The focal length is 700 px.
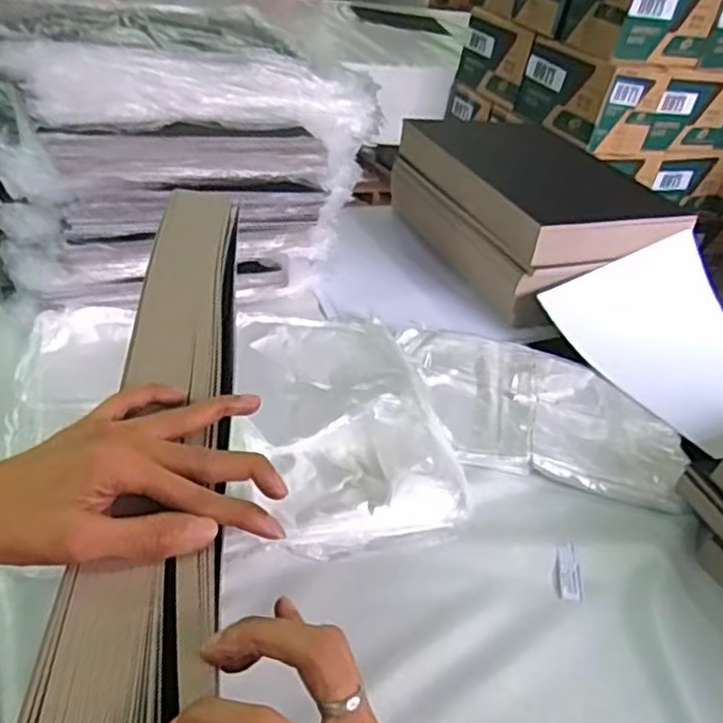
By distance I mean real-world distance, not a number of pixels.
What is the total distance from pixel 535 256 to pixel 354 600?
0.722 meters

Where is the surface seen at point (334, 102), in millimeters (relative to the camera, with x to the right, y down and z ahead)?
(-43, -410, 1111)

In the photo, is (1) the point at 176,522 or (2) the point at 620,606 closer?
(1) the point at 176,522

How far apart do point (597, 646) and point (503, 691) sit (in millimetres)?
125

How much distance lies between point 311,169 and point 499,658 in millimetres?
750

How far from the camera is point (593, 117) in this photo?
105.09 inches

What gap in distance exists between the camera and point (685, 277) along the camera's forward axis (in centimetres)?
140.8

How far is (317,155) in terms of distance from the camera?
1089 millimetres

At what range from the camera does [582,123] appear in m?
2.717

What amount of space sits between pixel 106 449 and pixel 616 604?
687 millimetres

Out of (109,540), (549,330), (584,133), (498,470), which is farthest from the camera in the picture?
(584,133)

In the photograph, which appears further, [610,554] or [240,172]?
[240,172]

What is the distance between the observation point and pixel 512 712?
27.13 inches

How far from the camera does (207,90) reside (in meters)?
1.019

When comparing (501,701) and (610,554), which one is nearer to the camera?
(501,701)

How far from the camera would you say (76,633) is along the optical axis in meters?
0.281

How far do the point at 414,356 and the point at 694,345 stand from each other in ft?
2.067

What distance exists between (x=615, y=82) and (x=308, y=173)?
1954 millimetres

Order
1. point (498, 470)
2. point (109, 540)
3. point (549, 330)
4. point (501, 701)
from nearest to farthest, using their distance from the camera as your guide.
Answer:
point (109, 540) < point (501, 701) < point (498, 470) < point (549, 330)

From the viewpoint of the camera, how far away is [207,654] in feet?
0.898

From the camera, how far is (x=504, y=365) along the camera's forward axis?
1147 millimetres

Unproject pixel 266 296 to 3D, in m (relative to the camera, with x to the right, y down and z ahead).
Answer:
(-0.166, -0.114, 1.232)

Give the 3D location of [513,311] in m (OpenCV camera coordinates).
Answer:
(0.287, -0.093, 1.315)
